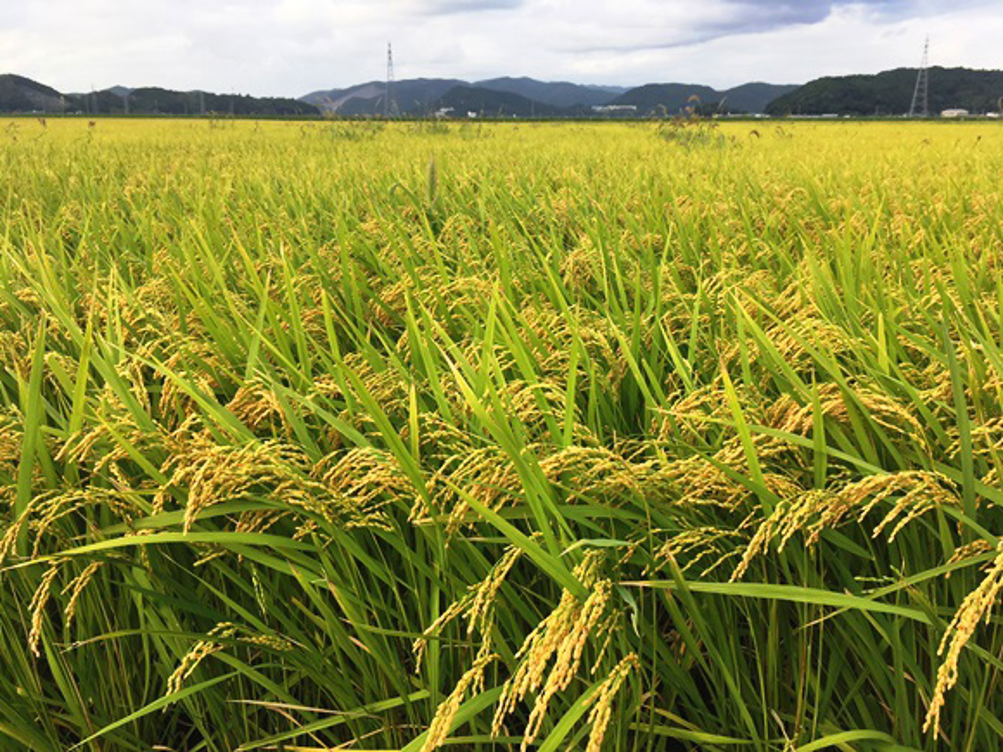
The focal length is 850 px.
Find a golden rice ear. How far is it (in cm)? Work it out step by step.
Pixel: (42, 604)
Opposite edges: (31, 652), (56, 559)
Size in the image = √((56 − 31)² + (652 − 559)²) = 96 px
Physical size ≈ 13.0 cm
Depth = focal length × physical size / size in the image = 850 × 13.0 / 96 = 115.1 cm
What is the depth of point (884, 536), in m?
1.15
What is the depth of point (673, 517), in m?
1.15
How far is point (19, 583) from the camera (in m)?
1.16
